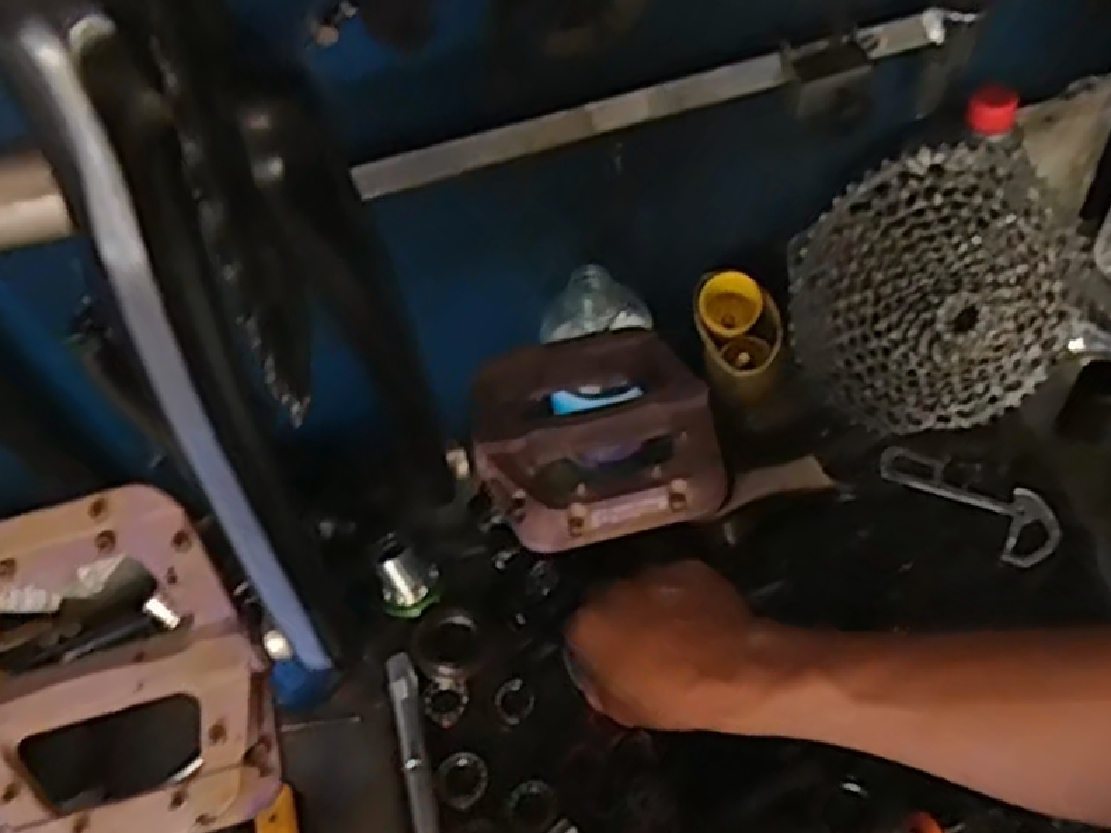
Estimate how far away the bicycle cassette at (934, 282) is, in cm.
67.2
